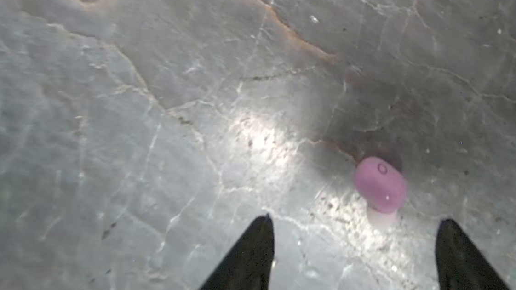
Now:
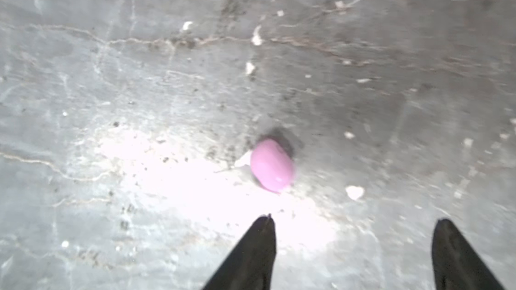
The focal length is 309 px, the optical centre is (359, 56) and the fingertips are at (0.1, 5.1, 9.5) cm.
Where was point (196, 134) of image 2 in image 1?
out of view
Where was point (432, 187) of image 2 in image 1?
out of view
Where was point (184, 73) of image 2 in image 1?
out of view
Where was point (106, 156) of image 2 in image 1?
[449, 200]
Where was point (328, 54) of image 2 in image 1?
out of view
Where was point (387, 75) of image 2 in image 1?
out of view
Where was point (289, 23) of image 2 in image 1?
out of view
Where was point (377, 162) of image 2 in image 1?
out of view
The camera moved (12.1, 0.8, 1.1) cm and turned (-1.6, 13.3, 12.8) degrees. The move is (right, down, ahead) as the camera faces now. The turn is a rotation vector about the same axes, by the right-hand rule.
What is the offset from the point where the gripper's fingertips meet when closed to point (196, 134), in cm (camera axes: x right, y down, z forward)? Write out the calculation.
Match in image 1: out of view, so can't triangulate
Depth: about 13.3 cm
Right of the camera: about -7.0 cm
Down from the camera: about 3.1 cm
From the fingertips = (right, down, depth) - fingertips = (-7.0, 3.1, 13.3) - (0.1, 5.1, 9.5) = (-7.1, -2.0, 3.8) cm
Would the fingertips close on that exact spot? no
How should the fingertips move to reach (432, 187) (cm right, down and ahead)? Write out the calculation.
Match in image 1: out of view, so can't triangulate
Depth: about 16.3 cm
Right of the camera: about 3.9 cm
Down from the camera: about 6.4 cm
From the fingertips = (right, down, depth) - fingertips = (3.9, 6.4, 16.3) - (0.1, 5.1, 9.5) = (3.8, 1.3, 6.8) cm
Would the fingertips close on that exact spot? no
